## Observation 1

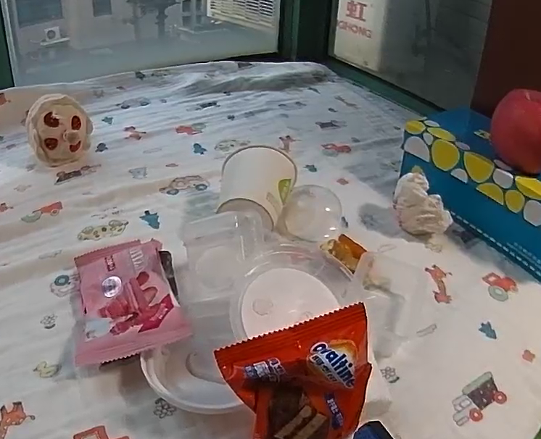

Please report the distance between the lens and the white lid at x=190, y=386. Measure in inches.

10.8 inches.

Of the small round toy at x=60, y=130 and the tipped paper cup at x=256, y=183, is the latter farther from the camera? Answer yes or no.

No.

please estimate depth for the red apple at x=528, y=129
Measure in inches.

15.3 inches.

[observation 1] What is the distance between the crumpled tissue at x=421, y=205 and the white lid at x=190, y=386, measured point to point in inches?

11.0 inches.

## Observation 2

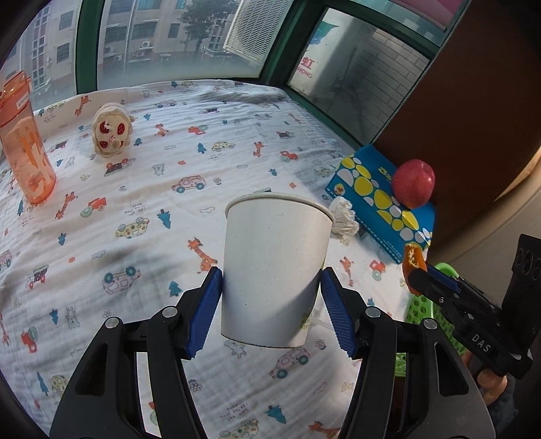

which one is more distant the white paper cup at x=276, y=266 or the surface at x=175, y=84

The surface at x=175, y=84.

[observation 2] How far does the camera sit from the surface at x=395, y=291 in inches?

12.3 inches.

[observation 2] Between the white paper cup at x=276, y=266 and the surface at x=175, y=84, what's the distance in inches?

22.6 inches.

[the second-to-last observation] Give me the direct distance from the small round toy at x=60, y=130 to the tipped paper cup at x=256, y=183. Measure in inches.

10.0 inches.

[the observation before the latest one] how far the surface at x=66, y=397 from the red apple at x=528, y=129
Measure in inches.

18.4 inches.

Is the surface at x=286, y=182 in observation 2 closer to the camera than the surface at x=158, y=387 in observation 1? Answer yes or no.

No.

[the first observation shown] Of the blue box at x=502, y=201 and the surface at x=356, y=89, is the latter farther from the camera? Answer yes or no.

Yes.

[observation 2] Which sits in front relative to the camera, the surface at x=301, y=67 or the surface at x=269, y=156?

The surface at x=269, y=156.

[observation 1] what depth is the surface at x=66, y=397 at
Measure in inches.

10.1 inches.

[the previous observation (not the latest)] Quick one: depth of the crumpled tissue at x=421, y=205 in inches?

16.7 inches.

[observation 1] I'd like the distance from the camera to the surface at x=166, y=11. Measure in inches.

29.7 inches.

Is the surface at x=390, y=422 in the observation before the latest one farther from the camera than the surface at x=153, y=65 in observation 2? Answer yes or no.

No.

